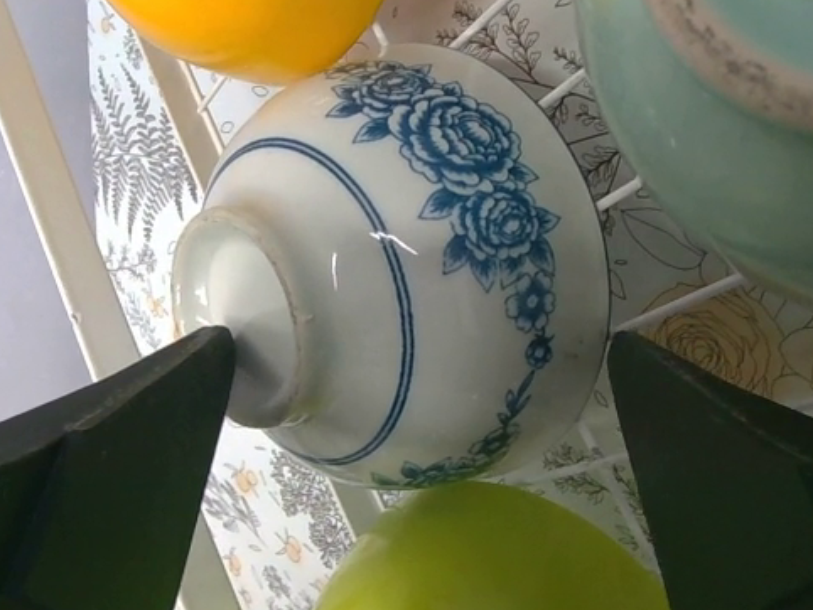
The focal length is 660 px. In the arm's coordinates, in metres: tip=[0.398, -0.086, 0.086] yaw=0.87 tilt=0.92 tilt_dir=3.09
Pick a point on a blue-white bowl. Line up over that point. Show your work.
Blue-white bowl: pixel (409, 263)
Going straight down, the gripper lands at: (421, 347)
Error right in the picture ≈ 0.012 m
Error up in the picture ≈ 0.023 m
Picture right, in the arm's axes = (cos(yaw), sin(yaw)) = (cos(0.87), sin(0.87)) = (0.645, 0.764)
Picture up, in the arm's axes = (-sin(yaw), cos(yaw)) = (-0.764, 0.645)
Move = error right * picture right + error up * picture up = 0.012 * (0.645, 0.764) + 0.023 * (-0.764, 0.645) = (-0.010, 0.024) m
Goal = tip + move = (0.398, -0.086) + (-0.010, 0.024) = (0.388, -0.062) m
Distance to move = sqrt((-0.010)^2 + 0.024^2) = 0.026 m
Lined up to begin with (within 0.02 m)? 0.026 >= 0.02, so no
